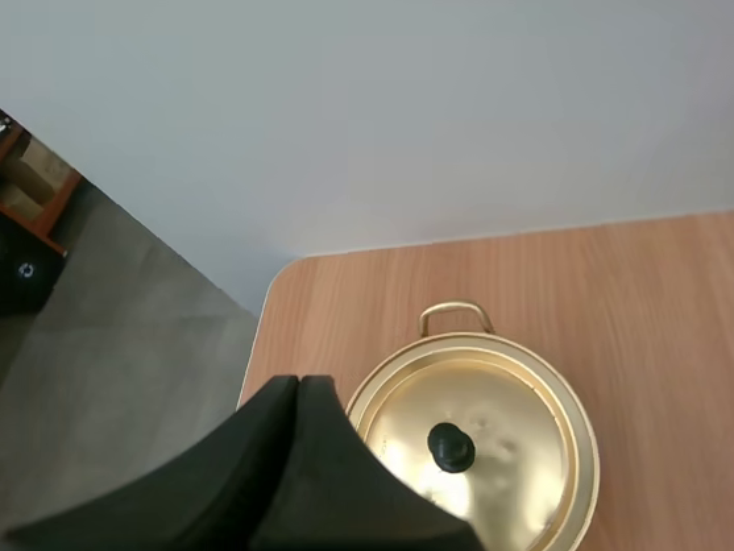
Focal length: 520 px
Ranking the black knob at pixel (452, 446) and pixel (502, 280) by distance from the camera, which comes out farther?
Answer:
Pixel (502, 280)
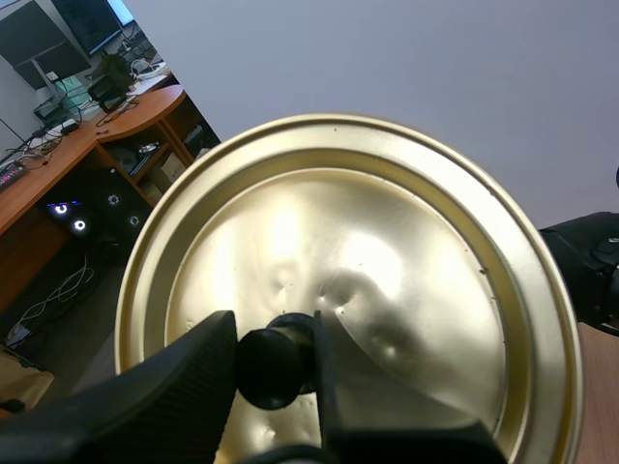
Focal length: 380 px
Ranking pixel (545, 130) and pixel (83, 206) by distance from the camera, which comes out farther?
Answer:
Pixel (83, 206)
